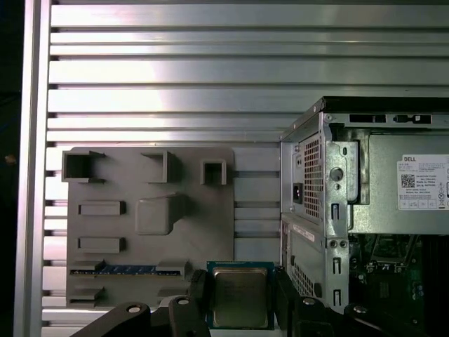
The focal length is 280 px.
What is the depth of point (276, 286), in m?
0.14
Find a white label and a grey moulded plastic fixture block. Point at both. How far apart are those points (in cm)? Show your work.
White label: at (423, 173), depth ≈ 21.1 cm
Grey moulded plastic fixture block: at (212, 172), depth ≈ 35.4 cm
Gap across the image ≈ 16.7 cm
Depth gap = 35.4 - 21.1 = 14.3 cm
Distance = sqrt(gap across the image^2 + depth gap^2) = sqrt(16.7^2 + 14.3^2) = 22.0 cm
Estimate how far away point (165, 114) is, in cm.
37.6
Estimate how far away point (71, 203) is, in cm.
36.4
